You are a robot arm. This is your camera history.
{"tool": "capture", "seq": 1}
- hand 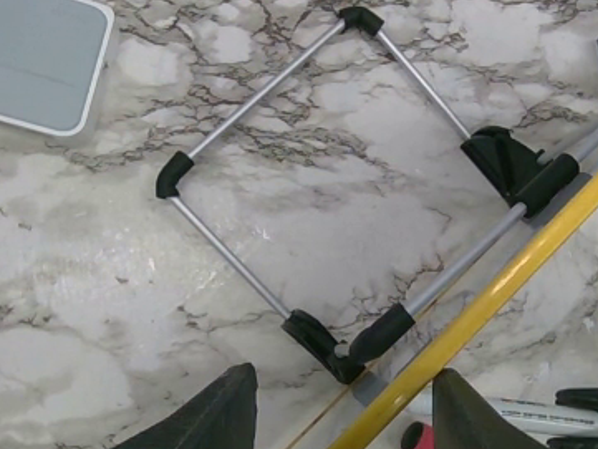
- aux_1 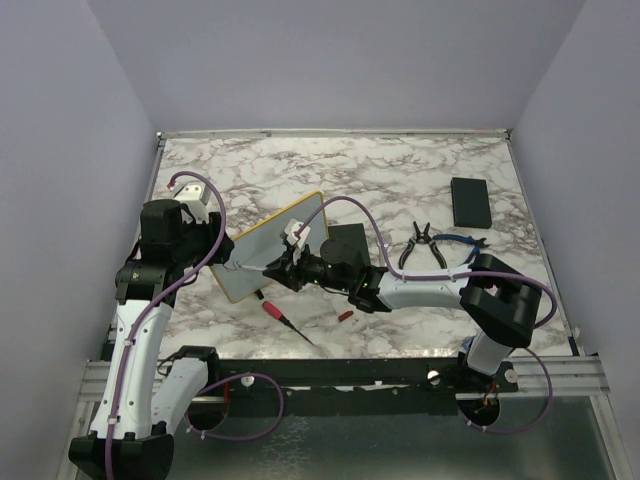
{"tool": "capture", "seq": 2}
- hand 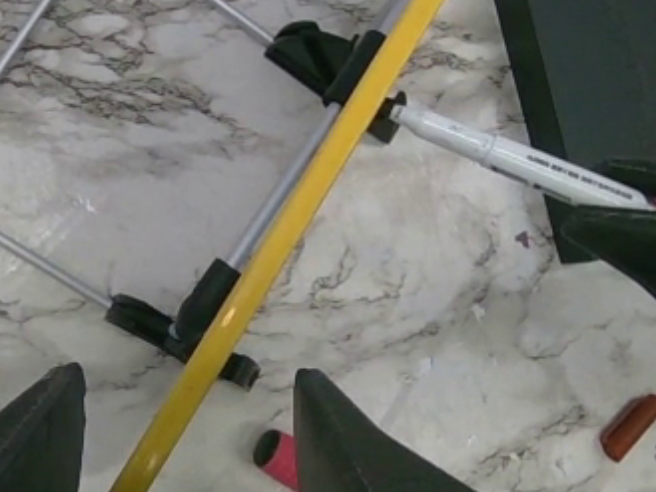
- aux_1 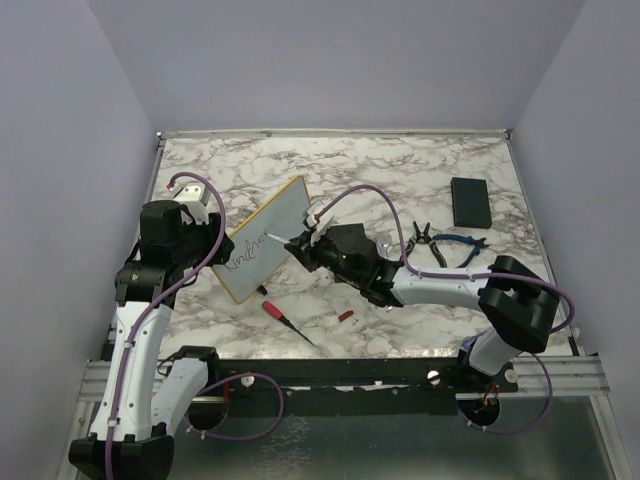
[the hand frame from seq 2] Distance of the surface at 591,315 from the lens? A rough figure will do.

43 centimetres

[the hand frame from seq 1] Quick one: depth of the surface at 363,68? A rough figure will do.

38 centimetres

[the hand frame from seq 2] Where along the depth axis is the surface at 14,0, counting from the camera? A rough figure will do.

34 centimetres

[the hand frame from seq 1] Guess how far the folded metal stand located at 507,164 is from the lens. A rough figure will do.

37 centimetres

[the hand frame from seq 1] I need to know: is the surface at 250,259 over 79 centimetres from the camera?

No

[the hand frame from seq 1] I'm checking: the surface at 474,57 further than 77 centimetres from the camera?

No

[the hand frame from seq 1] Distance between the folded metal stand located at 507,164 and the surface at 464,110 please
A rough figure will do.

4 centimetres

